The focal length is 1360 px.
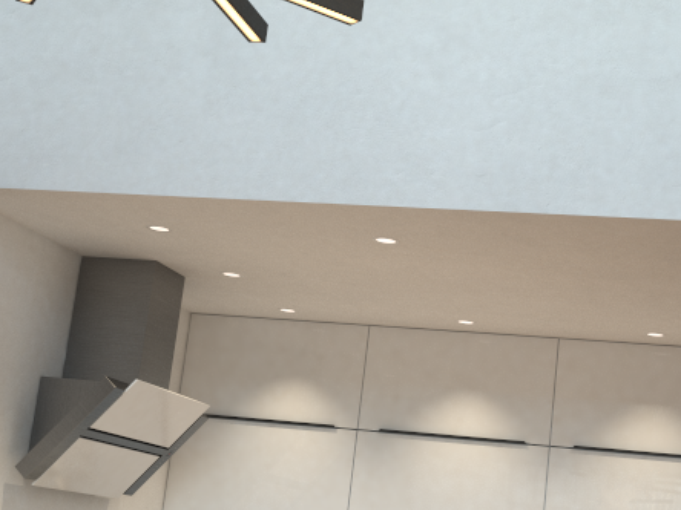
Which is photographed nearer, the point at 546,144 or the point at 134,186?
the point at 546,144

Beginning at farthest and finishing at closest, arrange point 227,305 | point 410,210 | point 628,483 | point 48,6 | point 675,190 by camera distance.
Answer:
point 227,305, point 628,483, point 48,6, point 410,210, point 675,190

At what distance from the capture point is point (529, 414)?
5843 mm

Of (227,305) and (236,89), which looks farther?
(227,305)

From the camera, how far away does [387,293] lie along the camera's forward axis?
535 cm

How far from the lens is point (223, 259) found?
16.7 ft

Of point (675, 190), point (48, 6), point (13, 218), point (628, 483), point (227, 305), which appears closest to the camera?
point (675, 190)

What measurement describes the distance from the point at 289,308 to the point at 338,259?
1165 millimetres

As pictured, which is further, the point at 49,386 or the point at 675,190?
the point at 49,386

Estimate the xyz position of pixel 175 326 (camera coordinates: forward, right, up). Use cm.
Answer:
(546, -65, -29)

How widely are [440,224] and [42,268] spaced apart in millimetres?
1670

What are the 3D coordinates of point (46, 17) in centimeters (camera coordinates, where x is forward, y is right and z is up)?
(450, -95, 77)

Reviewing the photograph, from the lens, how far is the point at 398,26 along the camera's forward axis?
4153mm

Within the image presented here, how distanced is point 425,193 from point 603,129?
55 centimetres

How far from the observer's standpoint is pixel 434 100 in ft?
13.3

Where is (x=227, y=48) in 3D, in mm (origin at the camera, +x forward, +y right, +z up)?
(4292, -350, 648)

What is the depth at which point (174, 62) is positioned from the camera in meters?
4.33

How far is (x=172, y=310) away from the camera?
17.8 feet

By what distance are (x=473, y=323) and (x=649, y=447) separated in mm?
911

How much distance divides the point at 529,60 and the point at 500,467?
7.73 feet

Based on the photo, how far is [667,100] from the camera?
12.7 feet

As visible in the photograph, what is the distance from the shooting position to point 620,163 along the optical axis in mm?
3859

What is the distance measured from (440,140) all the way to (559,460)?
7.27ft
